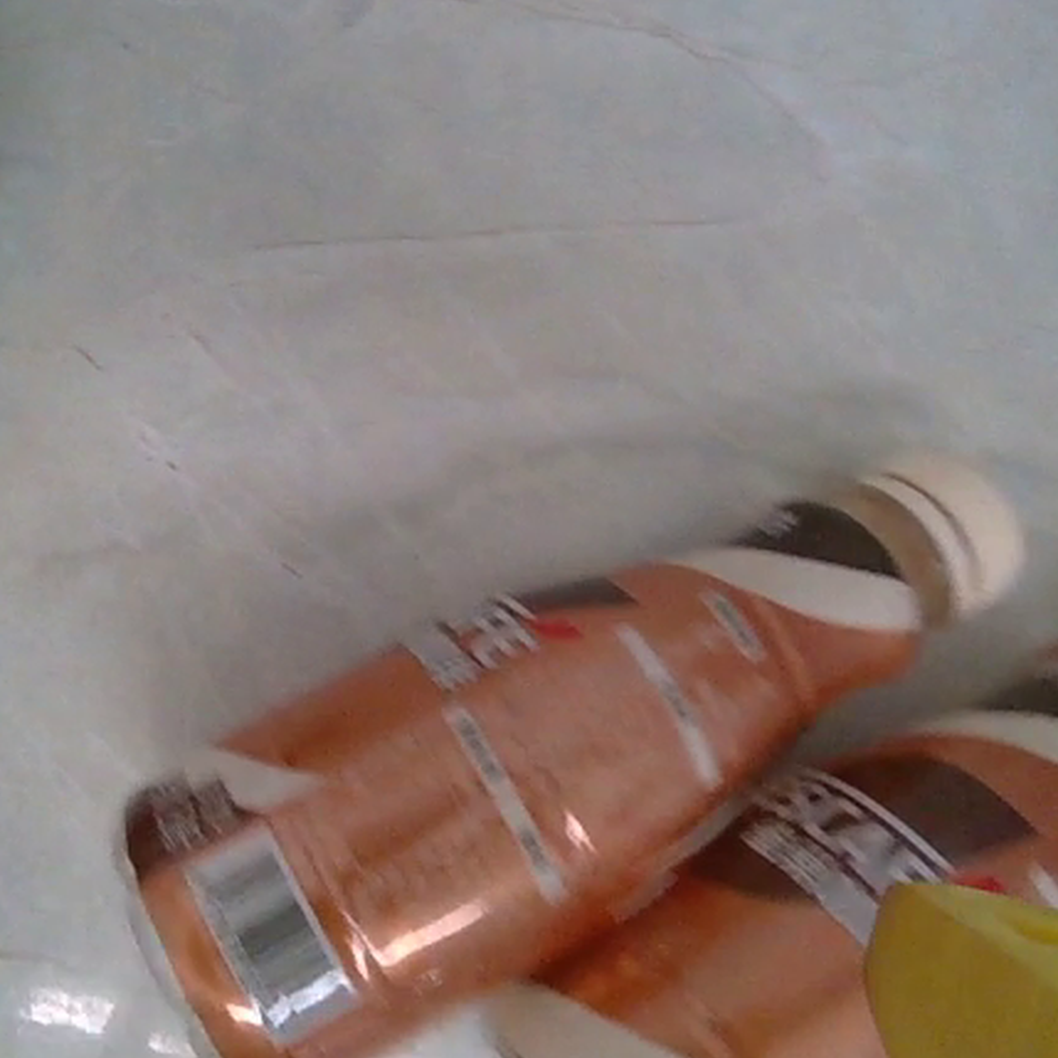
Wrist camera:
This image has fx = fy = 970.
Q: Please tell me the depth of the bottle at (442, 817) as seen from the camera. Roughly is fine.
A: Approx. 14 centimeters.
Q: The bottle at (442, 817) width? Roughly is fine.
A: Approx. 5 centimeters.
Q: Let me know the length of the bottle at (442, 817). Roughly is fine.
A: Approx. 16 centimeters.
